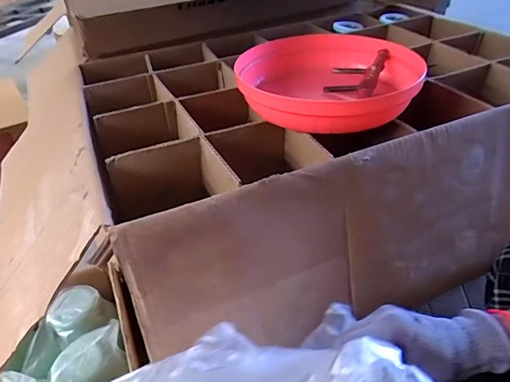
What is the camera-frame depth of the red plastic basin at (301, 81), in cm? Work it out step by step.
Edges: (235, 80), (425, 80)
Physical size across the line of sight ≈ 24.3 cm
Size in the image = 425 − 235 = 190 px
Focal length ≈ 400 px
Depth = focal length × physical size / size in the image = 400 × 24.3 / 190 = 51.2 cm
